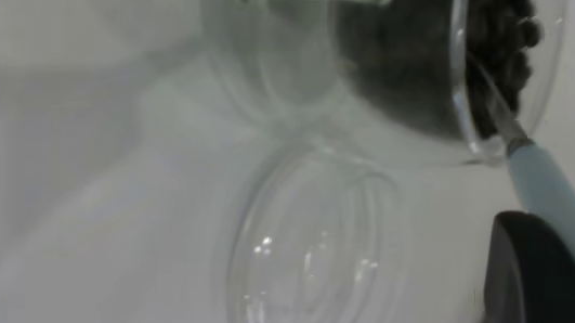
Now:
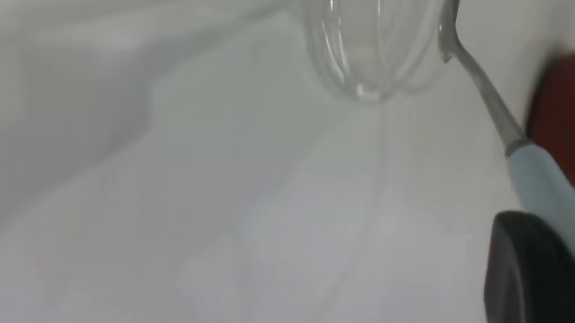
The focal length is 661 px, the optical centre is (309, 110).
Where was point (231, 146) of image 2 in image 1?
out of view
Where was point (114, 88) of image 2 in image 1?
out of view
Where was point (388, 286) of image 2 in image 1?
out of view
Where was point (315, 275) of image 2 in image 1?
out of view
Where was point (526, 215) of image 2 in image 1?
on the gripper
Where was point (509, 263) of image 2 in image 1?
on the gripper
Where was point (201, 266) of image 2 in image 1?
out of view
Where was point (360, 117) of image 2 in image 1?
out of view
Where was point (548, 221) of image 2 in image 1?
on the gripper
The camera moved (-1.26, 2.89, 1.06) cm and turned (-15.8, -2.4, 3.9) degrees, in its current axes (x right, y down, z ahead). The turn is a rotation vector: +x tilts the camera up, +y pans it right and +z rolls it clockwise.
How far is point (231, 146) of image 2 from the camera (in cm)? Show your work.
In image 1: out of view, so can't triangulate
Depth ≈ 21.7 cm
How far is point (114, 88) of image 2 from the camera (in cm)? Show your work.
In image 1: out of view, so can't triangulate
Depth ≈ 17.5 cm
